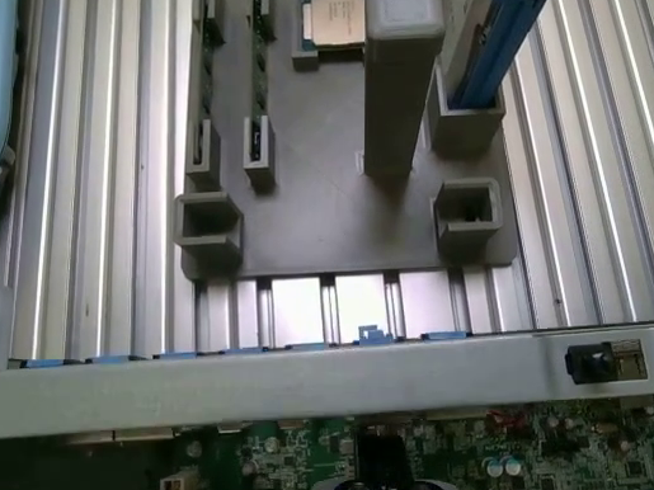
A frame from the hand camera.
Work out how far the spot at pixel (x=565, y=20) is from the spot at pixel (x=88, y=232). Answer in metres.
Close to 0.364 m.
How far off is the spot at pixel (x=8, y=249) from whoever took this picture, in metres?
Estimated at 0.328 m.
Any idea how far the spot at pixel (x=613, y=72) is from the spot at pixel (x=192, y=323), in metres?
Close to 0.331 m.
